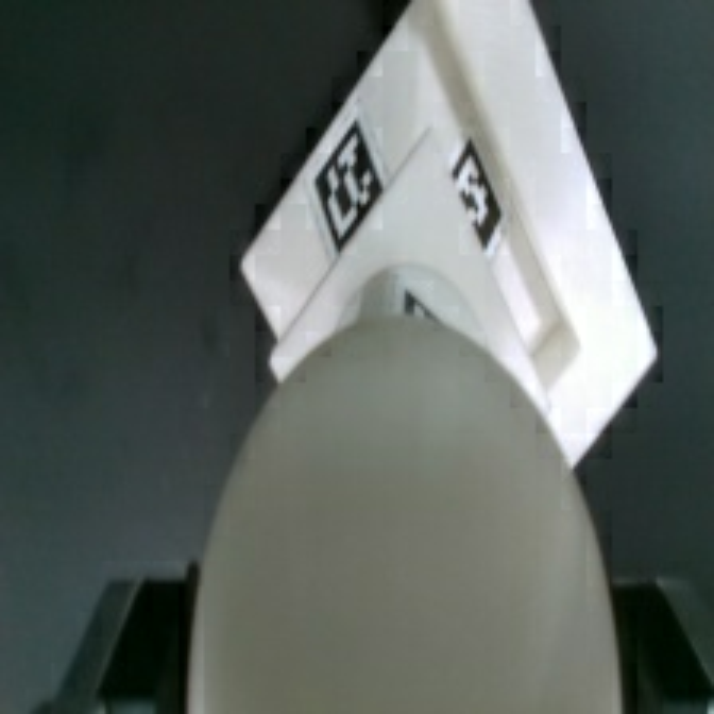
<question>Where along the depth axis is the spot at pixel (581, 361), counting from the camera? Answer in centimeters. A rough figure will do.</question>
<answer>18 cm</answer>
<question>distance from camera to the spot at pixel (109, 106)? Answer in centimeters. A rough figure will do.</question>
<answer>19 cm</answer>
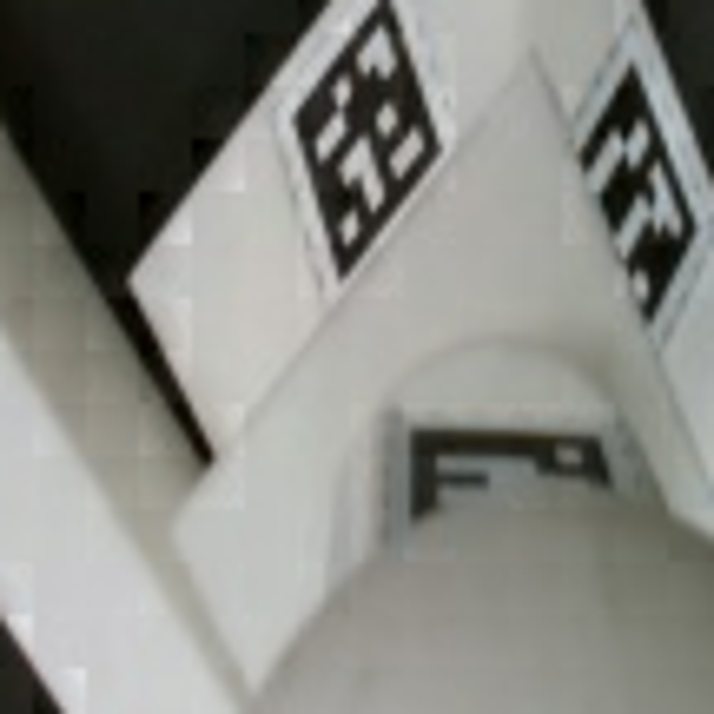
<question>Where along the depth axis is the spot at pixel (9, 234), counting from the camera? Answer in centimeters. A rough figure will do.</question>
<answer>17 cm</answer>
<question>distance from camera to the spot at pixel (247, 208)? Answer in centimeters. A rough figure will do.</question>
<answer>18 cm</answer>
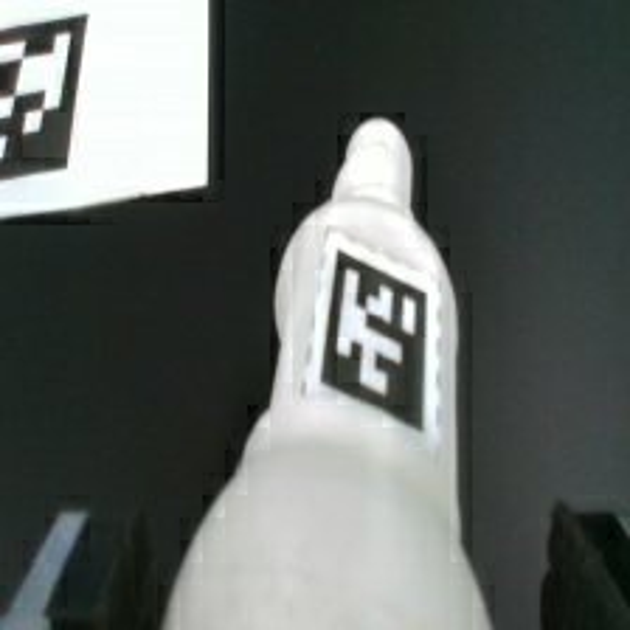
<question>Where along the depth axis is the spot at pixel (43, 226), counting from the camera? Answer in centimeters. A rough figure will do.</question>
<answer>15 cm</answer>
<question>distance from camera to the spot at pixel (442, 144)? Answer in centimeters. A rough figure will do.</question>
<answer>16 cm</answer>
